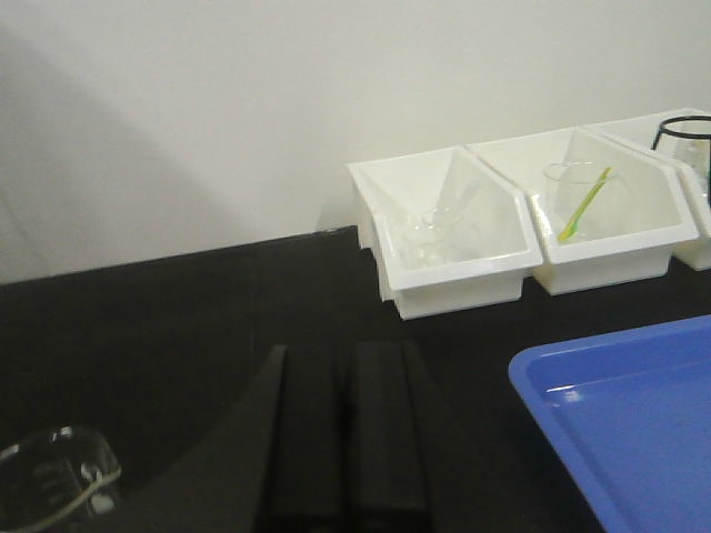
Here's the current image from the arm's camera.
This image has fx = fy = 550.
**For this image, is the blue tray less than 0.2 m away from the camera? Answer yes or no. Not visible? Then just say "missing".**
No.

